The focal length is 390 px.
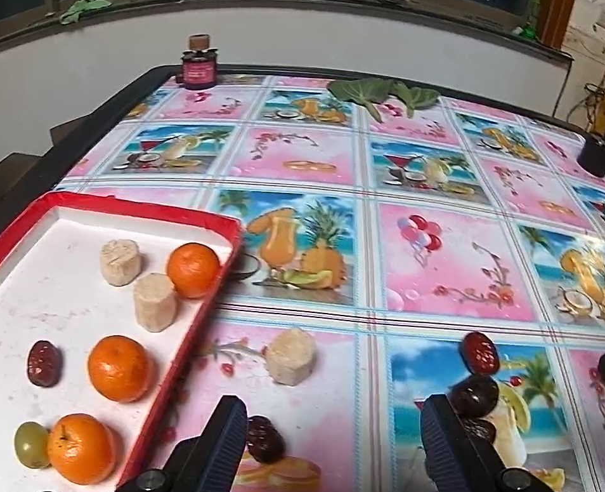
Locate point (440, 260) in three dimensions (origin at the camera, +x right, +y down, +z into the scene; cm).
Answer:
(11.1, 1.0, 30.2)

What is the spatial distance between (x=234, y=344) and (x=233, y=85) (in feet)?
1.653

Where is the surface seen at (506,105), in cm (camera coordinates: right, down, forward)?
(39.1, -29.3, 66.4)

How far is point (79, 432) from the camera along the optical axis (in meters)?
0.148

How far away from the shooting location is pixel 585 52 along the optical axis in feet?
3.604

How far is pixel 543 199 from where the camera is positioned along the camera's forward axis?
407mm

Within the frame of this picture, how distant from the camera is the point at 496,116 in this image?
0.591m

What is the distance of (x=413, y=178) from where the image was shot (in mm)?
400

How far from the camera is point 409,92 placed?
57.6 cm

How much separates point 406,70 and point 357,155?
1.036m

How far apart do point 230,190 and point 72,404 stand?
0.765ft

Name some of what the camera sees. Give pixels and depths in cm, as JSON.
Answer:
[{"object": "black cup", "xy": [596, 153], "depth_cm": 48.6}, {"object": "red date", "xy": [45, 363], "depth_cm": 18.9}, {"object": "dark date", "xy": [263, 438], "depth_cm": 17.2}, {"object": "red-rimmed white tray", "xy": [79, 313], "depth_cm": 23.9}, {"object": "small dark jar", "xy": [200, 66], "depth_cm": 56.7}, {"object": "green grape", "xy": [31, 444], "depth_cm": 14.7}]

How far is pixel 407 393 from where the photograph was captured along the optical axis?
8.33 inches

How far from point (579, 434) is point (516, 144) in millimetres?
465

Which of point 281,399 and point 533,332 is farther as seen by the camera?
point 533,332

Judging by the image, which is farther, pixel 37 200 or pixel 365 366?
pixel 37 200

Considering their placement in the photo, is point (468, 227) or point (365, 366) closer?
point (365, 366)

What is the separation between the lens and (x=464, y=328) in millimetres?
251
